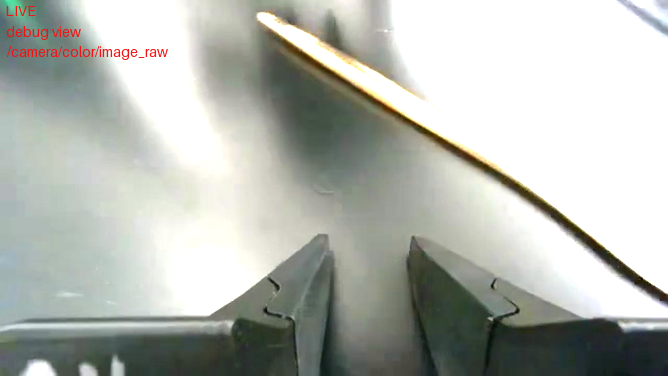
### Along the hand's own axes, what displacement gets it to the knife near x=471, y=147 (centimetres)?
right 3.8cm, up 2.9cm, forward 2.2cm

